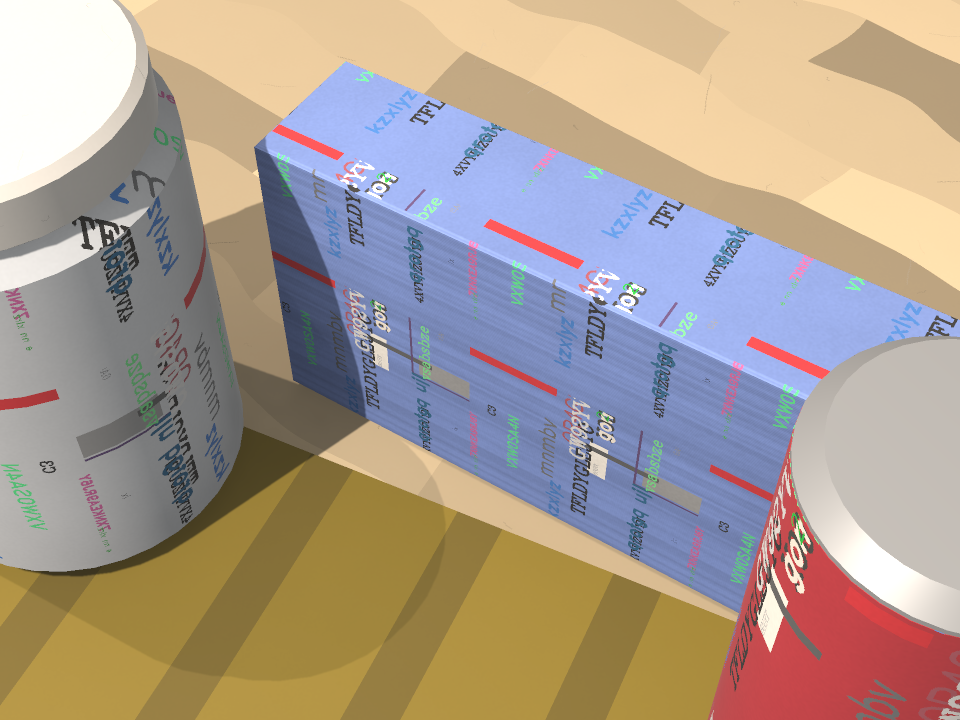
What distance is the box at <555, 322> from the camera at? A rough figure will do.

295 mm

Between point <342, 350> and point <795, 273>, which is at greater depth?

point <342, 350>

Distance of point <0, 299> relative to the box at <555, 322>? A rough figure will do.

111 mm

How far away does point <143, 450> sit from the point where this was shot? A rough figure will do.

313 mm

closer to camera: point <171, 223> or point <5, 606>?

point <171, 223>

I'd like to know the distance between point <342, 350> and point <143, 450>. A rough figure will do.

61 mm

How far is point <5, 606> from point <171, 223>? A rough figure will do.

113 mm

